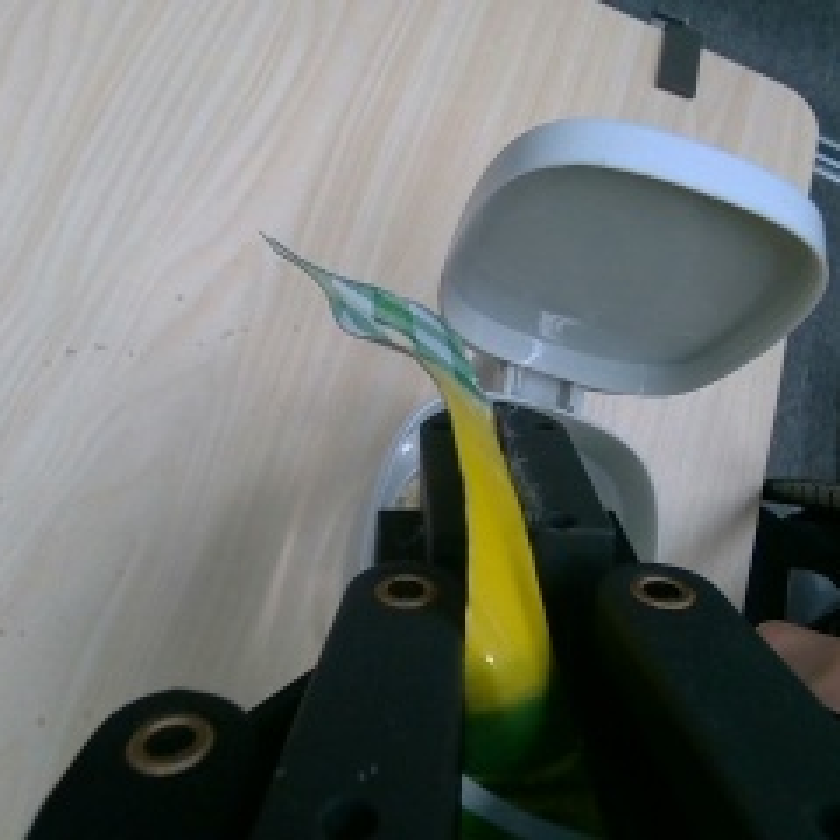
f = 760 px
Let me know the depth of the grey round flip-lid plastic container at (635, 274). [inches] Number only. 6.8
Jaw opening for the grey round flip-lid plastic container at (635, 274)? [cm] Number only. 7.4
